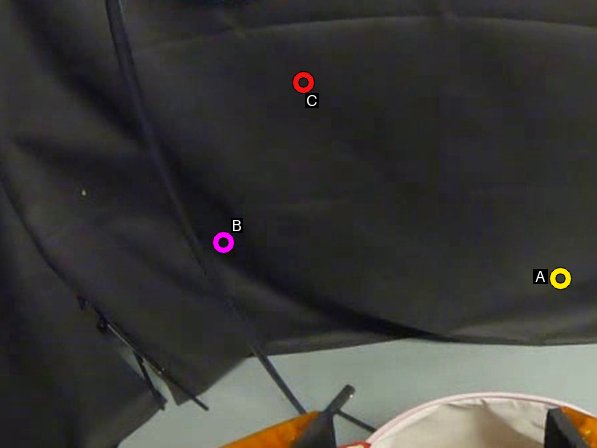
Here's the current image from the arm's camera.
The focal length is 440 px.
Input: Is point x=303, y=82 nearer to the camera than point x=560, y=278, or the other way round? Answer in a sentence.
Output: Between point x=303, y=82 and point x=560, y=278, the nearer to the camera turns out to be point x=303, y=82.
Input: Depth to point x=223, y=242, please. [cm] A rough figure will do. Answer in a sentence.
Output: Point x=223, y=242 has a depth from the camera of 94 cm.
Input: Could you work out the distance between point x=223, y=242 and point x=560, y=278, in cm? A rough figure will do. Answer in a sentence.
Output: A string stretched from point x=223, y=242 to point x=560, y=278 would measure 77 cm.
